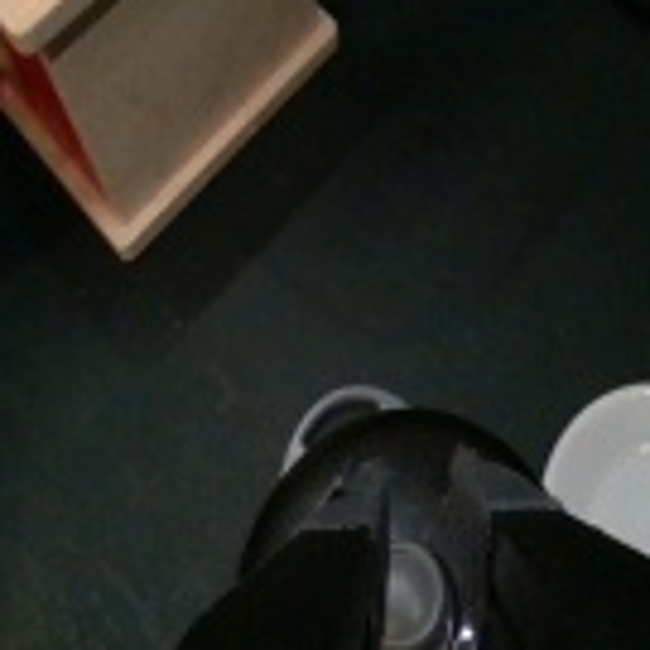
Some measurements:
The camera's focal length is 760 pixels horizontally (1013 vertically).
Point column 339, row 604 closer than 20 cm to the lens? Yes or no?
yes

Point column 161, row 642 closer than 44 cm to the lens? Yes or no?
yes

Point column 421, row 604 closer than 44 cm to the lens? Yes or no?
yes

